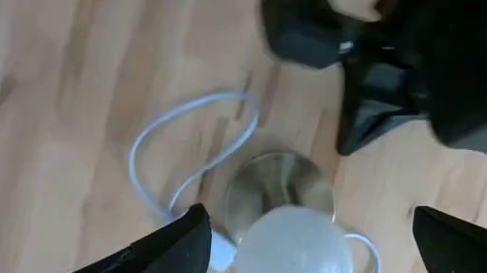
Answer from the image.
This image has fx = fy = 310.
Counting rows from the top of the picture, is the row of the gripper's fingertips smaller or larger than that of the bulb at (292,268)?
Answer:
Smaller
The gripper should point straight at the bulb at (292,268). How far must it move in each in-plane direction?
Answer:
Left: 7 mm / down: 36 mm
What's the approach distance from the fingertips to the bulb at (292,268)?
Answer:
18 mm
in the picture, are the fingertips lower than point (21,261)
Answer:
No
